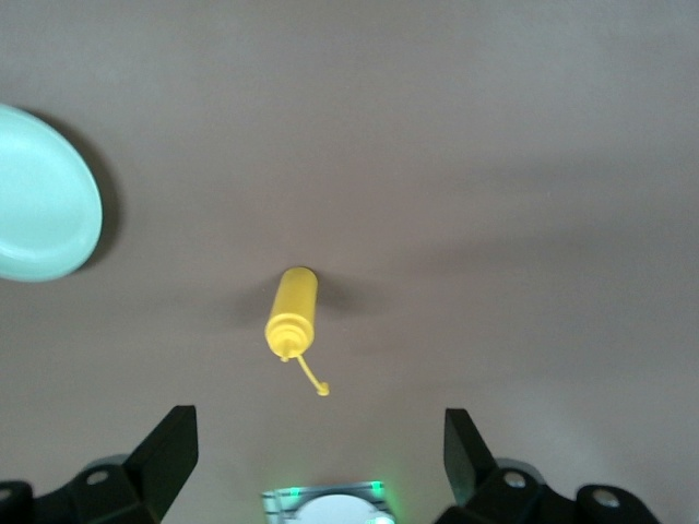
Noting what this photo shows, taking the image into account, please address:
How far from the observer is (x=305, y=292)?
477 millimetres

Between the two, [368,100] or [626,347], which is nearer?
[368,100]

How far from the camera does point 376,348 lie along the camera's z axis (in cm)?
59.3

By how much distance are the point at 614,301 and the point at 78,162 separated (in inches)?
27.62

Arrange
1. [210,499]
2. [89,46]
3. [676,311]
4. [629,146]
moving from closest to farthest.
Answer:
[89,46] → [629,146] → [676,311] → [210,499]

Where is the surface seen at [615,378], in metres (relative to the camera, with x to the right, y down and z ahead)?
(0.397, 0.173, 0.632)

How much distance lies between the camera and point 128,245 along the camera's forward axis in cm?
52.4

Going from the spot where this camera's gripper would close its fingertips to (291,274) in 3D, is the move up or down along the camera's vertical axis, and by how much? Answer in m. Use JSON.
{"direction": "up", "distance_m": 0.046}

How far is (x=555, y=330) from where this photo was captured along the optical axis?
595 millimetres

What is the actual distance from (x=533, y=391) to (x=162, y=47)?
26.12 inches

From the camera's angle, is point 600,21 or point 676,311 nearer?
point 600,21

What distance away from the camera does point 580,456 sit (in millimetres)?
687

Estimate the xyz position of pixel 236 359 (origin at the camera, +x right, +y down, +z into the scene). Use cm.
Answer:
(-16.2, 13.5, 59.1)

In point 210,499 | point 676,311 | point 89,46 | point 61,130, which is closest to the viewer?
point 89,46

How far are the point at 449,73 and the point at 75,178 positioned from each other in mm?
441

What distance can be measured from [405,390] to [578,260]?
29.9 centimetres

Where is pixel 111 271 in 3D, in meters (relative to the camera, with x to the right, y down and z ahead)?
(-0.306, 0.010, 0.536)

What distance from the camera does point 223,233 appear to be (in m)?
0.52

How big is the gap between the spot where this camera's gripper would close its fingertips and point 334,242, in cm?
37.9

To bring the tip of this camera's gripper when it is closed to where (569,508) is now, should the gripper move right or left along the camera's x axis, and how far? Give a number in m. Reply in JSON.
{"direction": "right", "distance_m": 0.063}

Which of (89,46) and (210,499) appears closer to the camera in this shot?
(89,46)

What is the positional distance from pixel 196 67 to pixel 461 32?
0.29m

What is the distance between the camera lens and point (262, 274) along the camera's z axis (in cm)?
54.5

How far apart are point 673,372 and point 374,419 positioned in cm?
45.8

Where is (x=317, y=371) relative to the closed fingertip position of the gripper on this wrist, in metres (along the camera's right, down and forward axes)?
(-0.039, 0.095, 0.441)

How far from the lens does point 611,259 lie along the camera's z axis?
55.8 centimetres

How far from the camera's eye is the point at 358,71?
46.1 cm
